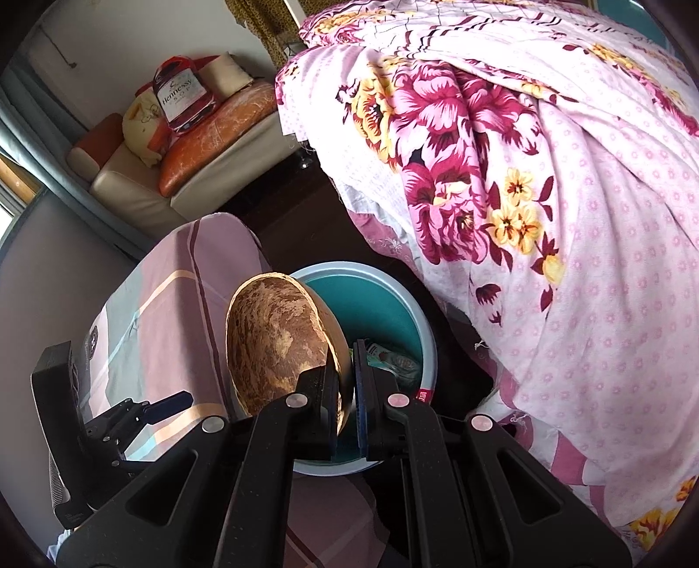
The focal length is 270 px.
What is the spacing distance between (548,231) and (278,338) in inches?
6.98

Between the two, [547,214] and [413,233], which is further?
[413,233]

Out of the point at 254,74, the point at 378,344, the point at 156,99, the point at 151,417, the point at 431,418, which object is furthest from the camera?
the point at 254,74

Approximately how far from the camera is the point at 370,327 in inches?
16.17

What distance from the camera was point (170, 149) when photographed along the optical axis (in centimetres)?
100.8

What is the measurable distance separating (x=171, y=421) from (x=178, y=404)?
0.065 m

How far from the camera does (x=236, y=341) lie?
0.154m

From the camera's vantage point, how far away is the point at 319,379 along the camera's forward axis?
9.6 centimetres

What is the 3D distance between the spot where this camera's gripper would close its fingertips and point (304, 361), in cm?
4.0

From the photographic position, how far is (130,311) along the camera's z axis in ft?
1.166

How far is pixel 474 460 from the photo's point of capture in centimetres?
5.2

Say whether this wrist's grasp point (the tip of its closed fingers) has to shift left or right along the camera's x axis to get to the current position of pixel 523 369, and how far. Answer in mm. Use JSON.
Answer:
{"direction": "right", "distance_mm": 117}

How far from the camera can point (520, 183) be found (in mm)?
132

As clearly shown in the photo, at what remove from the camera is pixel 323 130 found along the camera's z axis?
34.7 centimetres

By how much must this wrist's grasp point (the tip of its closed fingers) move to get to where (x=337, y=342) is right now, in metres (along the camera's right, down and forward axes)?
(-0.004, -0.011, -0.018)

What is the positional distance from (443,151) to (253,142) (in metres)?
0.962

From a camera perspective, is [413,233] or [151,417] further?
[413,233]

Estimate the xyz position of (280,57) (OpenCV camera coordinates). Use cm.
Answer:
(-35.0, -121.7, 104.1)

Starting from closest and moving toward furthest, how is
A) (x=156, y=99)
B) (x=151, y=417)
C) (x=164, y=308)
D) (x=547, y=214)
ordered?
(x=547, y=214)
(x=151, y=417)
(x=164, y=308)
(x=156, y=99)

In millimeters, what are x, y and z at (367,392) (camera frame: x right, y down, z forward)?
(8, 37, 84)

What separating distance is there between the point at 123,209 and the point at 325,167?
3.152 ft

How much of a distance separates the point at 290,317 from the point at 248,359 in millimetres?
38

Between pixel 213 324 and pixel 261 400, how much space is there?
22.7 centimetres

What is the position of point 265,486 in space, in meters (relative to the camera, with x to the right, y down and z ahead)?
(-0.017, 0.044, 0.044)

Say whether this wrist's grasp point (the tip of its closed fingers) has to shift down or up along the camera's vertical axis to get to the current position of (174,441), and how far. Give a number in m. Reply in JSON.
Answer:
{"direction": "down", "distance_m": 0.140}

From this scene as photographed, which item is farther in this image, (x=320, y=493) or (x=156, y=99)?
(x=156, y=99)

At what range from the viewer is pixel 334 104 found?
29.6cm
